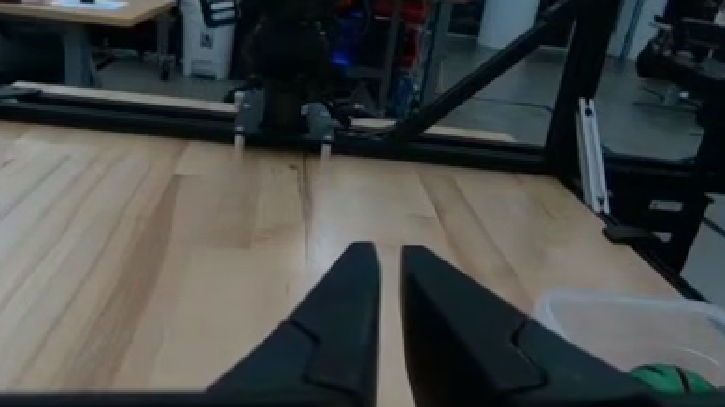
Query: distance from camera to pixel [380, 152], in millimeters?
Result: 775mm
Query: please estimate depth for pixel [240, 351]
(Unit: millimeters)
Result: 388mm
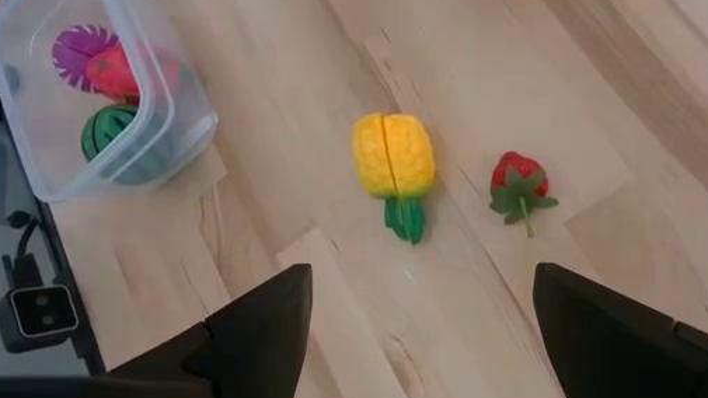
Query: distance from camera to pixel [574, 314], in millimeters?
Result: 86mm
Query: please estimate depth for pixel [244, 62]
(Unit: millimeters)
Result: 370mm
